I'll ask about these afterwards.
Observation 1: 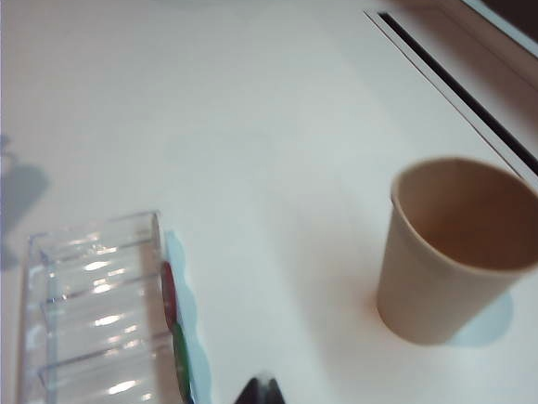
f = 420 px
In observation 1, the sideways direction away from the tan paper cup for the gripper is left.
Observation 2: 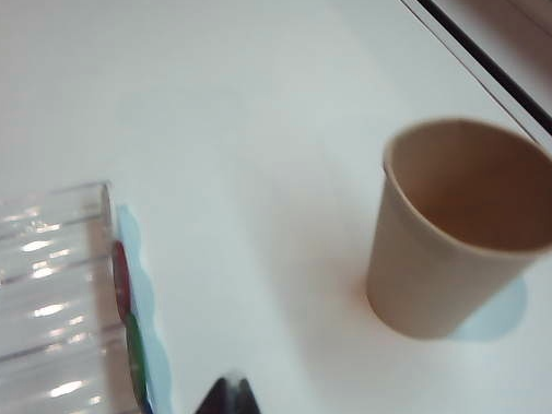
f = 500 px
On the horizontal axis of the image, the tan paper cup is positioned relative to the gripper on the right.
